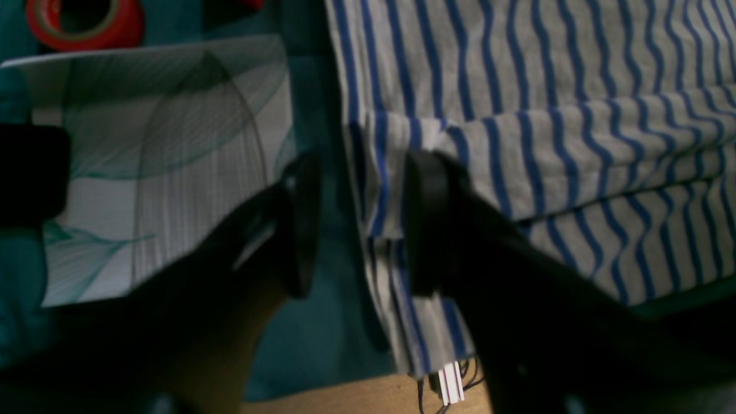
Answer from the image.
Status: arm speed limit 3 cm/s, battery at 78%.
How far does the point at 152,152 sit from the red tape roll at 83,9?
approximately 78 millimeters
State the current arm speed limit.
3 cm/s
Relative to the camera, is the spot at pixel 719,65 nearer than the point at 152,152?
no
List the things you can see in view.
I can see a striped cloth, a red ring-shaped object, a pale sheet with leaf-like patterns, a dark green surface, a white plug or connector, and the dark gripper fingers.
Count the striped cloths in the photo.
There is one striped cloth.
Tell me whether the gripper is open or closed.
It is open.
